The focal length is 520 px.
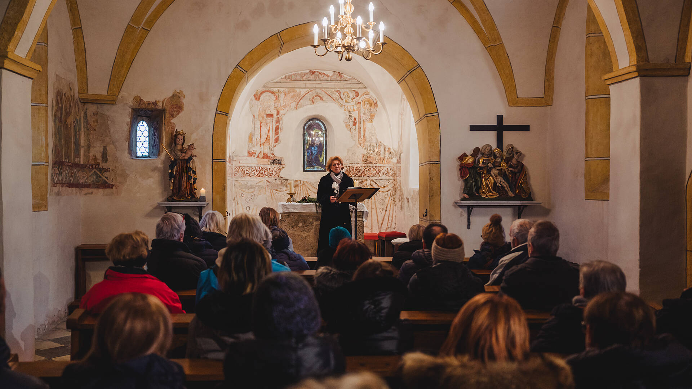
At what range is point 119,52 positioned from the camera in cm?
729

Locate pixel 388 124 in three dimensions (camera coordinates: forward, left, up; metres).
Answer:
(13.84, -1.12, 1.86)

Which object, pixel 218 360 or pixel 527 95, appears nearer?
pixel 218 360

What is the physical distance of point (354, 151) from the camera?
13992 millimetres

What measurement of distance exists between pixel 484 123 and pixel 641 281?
11.1 feet

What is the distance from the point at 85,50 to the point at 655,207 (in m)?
7.27

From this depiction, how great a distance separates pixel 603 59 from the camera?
6734 mm

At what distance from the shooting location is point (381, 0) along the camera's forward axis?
7.75m

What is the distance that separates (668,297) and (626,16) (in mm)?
2772

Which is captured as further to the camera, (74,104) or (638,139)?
(74,104)

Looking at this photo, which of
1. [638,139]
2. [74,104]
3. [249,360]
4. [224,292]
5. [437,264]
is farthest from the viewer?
[74,104]

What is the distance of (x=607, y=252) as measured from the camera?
6328 mm

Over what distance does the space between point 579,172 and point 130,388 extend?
6602 mm

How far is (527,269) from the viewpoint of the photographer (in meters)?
3.21

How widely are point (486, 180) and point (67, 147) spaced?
18.7ft

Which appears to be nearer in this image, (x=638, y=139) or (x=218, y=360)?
(x=218, y=360)

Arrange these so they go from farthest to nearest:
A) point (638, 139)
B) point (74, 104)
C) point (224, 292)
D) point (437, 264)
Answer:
point (74, 104), point (638, 139), point (437, 264), point (224, 292)

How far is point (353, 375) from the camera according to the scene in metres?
1.10

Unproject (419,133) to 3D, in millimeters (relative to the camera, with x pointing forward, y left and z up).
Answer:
(8391, -1181, 990)

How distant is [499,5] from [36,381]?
24.5 feet

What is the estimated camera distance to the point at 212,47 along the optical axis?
24.8 feet

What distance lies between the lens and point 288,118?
14.0 metres

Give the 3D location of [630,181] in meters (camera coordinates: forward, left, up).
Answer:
(5.18, -2.83, 0.13)
